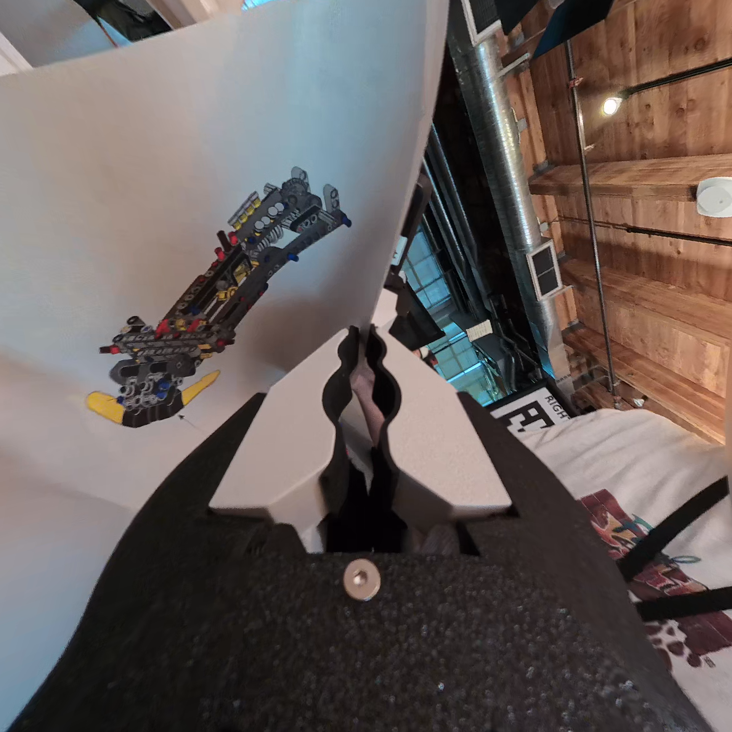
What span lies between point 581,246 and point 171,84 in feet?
17.032

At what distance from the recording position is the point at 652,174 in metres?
2.507

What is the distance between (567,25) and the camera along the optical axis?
51.0 cm

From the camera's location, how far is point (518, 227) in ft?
11.866

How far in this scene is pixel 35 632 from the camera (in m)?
0.089

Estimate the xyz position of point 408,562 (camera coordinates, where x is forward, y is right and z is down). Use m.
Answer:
(0.052, 0.007, 0.033)

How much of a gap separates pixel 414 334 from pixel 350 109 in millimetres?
1360

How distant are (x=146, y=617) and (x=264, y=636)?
0.062 feet

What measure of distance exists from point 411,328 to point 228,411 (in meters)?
1.330

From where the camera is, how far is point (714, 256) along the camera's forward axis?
265.2 cm

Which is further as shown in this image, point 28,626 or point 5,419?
point 5,419

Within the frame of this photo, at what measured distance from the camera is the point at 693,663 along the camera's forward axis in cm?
24.0

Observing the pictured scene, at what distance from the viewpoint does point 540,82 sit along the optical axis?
3.295 meters

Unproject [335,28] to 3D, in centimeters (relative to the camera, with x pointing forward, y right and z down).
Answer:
(9.8, -1.0, -10.8)

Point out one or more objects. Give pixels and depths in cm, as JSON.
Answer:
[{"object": "wooden ceiling", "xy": [653, 277], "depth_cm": 334.1}, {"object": "page", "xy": [198, 158], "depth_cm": 10.7}]

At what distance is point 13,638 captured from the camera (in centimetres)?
8.6

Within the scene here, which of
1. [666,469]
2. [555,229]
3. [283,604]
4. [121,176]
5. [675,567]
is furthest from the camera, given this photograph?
[555,229]

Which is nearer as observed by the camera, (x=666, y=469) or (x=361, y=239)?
(x=361, y=239)
